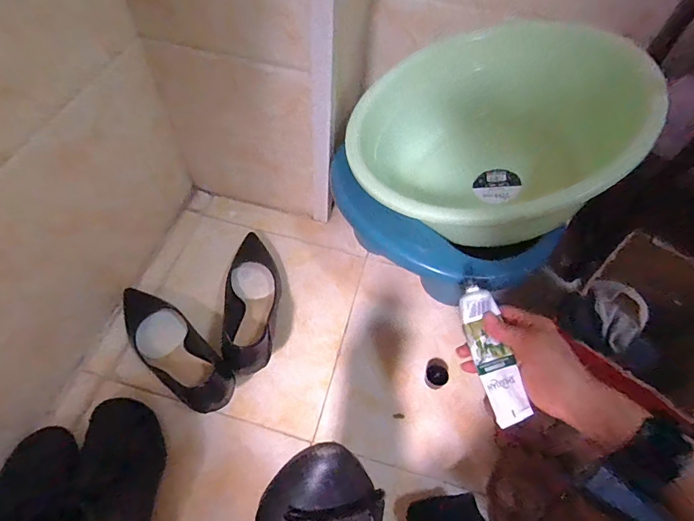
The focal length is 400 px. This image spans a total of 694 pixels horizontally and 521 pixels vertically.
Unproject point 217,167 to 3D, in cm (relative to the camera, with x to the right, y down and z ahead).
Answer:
(-21.6, -15.6, 66.6)

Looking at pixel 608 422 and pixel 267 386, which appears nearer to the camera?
pixel 608 422

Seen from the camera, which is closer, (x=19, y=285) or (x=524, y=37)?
(x=19, y=285)

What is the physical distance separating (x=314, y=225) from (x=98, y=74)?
37.1cm

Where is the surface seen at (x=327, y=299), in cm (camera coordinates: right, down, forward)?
(-3.0, 6.1, 63.2)

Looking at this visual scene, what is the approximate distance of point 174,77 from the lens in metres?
0.54

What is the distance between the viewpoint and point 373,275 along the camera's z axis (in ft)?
2.14

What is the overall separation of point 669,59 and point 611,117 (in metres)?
0.14

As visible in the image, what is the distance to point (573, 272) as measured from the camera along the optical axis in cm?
68.1

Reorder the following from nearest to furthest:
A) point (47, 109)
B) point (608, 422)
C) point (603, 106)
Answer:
1. point (608, 422)
2. point (47, 109)
3. point (603, 106)

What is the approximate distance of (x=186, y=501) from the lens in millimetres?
477

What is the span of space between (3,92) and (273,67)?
0.885 ft

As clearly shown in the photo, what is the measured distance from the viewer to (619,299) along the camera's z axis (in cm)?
50.0

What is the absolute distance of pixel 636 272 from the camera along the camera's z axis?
0.56m

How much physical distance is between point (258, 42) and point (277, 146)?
0.515 ft

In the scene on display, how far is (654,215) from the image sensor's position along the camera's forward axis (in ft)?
1.92

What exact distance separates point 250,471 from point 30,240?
0.37m

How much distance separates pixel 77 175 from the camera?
0.46m

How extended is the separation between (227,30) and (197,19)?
0.117ft

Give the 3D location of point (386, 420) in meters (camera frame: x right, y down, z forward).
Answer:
(0.054, 0.219, 0.544)

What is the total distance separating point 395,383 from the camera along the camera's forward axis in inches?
22.52

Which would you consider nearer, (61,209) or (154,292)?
(61,209)

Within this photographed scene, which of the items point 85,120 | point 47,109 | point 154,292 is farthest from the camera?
point 154,292
